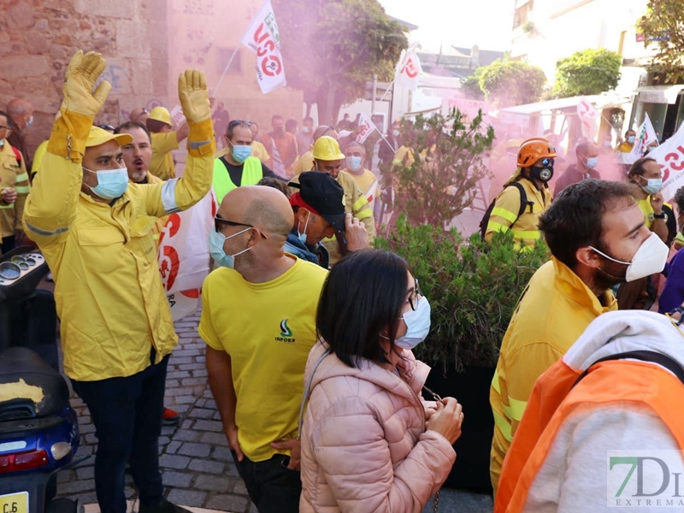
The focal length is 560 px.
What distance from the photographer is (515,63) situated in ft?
122

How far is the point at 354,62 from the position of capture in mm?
20292

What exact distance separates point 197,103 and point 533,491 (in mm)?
2442

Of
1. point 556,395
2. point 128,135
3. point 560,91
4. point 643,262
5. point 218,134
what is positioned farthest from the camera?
point 560,91

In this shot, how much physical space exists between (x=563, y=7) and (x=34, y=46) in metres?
40.7

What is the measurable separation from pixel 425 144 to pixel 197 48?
1386 centimetres

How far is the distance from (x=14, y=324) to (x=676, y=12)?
1420 cm

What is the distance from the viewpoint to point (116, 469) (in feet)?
9.13

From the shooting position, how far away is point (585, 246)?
2132mm

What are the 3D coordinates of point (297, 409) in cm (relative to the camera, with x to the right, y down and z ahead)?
(-18, 62, 230)

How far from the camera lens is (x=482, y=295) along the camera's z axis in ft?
10.2

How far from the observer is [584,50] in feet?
89.5

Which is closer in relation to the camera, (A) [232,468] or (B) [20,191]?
(A) [232,468]

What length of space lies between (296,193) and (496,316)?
133cm

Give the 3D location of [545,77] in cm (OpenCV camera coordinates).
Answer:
(1312, -1157, 3606)

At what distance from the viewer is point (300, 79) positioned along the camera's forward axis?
20.3m

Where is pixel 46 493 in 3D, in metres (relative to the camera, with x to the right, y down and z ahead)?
(-1.37, 1.10, 2.63)

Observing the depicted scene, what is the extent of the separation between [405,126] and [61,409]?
416cm

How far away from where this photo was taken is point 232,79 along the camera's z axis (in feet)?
63.0

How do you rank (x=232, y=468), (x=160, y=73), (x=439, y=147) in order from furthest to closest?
(x=160, y=73), (x=439, y=147), (x=232, y=468)

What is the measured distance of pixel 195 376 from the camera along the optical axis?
4.95 m

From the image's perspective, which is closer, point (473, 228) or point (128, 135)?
point (128, 135)

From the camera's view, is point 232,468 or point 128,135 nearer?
point 128,135
